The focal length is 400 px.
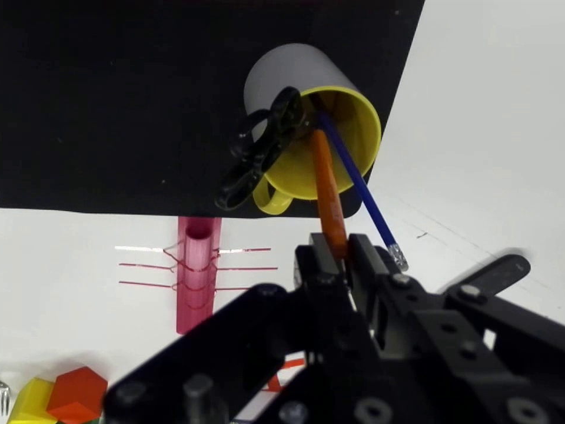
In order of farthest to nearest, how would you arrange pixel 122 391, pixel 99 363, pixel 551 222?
1. pixel 99 363
2. pixel 551 222
3. pixel 122 391

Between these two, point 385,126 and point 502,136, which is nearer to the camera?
point 385,126

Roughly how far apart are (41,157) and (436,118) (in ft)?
1.162

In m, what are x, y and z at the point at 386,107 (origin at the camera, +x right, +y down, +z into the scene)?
(0.091, -0.092, 0.360)

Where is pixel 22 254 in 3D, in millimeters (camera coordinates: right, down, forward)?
(-271, 45, 406)

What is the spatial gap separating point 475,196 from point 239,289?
0.913ft

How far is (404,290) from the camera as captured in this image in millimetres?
125

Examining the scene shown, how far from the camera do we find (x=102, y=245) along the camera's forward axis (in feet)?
1.352

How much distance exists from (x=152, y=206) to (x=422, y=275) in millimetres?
328

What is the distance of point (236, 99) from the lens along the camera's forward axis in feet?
1.101

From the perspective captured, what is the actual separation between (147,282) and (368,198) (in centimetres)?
29.2

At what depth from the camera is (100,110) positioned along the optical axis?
32.6 centimetres

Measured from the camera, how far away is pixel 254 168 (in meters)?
0.226

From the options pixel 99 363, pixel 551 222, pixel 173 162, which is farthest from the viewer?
pixel 99 363

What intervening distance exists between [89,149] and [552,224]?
498 millimetres

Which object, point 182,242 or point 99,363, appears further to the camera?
point 99,363

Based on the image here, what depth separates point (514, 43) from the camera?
1.122ft

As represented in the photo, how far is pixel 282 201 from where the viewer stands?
300 mm

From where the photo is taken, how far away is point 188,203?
15.42 inches

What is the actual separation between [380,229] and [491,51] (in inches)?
7.66

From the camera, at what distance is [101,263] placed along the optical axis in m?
0.427

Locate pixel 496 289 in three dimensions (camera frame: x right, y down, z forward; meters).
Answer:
(0.265, 0.096, 0.516)

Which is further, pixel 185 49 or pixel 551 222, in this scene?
pixel 551 222
